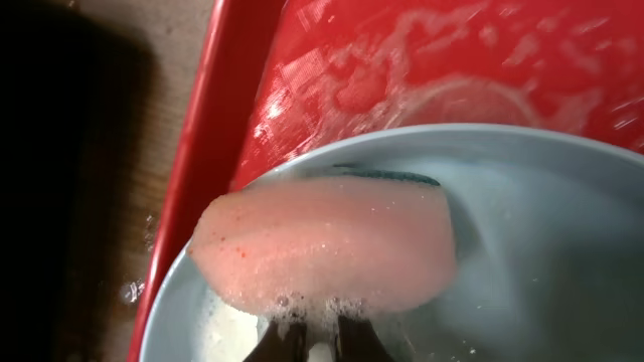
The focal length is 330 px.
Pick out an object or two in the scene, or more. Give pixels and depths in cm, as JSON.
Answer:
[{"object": "pink foamy sponge", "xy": [322, 250], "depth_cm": 7.3}]

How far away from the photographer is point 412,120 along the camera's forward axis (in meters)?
0.095

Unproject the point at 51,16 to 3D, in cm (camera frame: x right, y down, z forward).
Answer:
(-8.3, -5.1, 9.9)

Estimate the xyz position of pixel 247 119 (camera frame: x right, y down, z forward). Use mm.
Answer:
(-24, -20, 105)

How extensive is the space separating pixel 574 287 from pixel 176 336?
12.5cm

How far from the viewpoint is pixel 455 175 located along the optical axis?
0.293ft

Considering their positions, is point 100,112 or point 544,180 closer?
point 544,180

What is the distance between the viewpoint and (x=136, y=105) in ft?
0.386

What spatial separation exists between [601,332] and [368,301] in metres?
0.074

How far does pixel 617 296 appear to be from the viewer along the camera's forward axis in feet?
0.296

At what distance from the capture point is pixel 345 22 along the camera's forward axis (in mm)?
95

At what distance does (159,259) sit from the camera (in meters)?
0.103

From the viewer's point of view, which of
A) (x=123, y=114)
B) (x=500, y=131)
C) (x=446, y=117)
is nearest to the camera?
(x=500, y=131)

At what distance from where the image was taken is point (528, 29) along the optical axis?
85 millimetres

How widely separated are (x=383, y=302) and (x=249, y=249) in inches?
1.31

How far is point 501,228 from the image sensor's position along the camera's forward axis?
0.093 m

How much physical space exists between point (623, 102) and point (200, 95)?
0.370 ft

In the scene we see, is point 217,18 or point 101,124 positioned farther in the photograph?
point 101,124
